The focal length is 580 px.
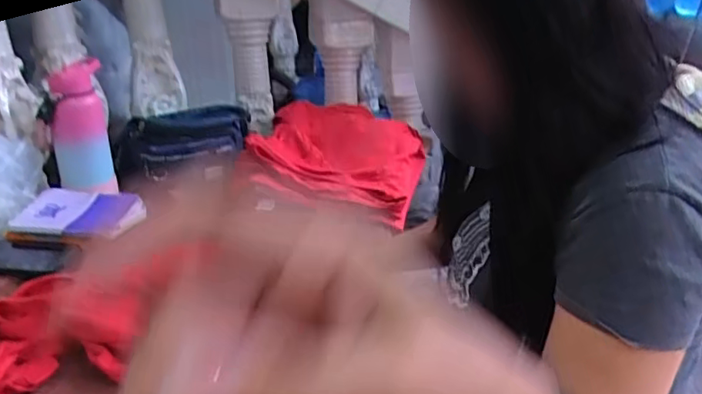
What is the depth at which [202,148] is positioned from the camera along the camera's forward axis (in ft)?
3.702

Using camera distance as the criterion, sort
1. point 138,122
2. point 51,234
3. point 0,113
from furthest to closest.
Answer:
point 138,122 → point 0,113 → point 51,234

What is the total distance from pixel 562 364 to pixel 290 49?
232.1cm

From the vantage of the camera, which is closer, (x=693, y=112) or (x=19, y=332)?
(x=693, y=112)

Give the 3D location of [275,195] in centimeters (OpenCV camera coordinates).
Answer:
(-13.7, -0.2, 105.6)

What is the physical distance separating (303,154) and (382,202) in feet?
0.798

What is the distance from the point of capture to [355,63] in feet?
4.873

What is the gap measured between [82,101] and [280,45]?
1.693 m

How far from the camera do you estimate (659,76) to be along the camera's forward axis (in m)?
0.582

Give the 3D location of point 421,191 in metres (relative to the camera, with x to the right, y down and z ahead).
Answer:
(0.162, -0.013, 1.337)

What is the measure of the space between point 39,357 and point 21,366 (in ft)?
0.138

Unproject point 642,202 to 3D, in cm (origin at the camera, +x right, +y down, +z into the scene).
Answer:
(24.1, 0.4, 48.2)

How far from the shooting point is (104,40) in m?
1.376

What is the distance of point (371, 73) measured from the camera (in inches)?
96.58

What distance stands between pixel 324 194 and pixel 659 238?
0.663 m

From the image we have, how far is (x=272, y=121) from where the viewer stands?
4.614 feet

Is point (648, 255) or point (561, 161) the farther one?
point (561, 161)

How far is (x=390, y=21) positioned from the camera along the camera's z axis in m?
1.478

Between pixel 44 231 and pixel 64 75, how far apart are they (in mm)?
283

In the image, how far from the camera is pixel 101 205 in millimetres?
942

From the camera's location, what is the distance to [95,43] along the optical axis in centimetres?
140.4

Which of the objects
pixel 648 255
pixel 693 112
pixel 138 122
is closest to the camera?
pixel 648 255

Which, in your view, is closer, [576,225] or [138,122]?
[576,225]
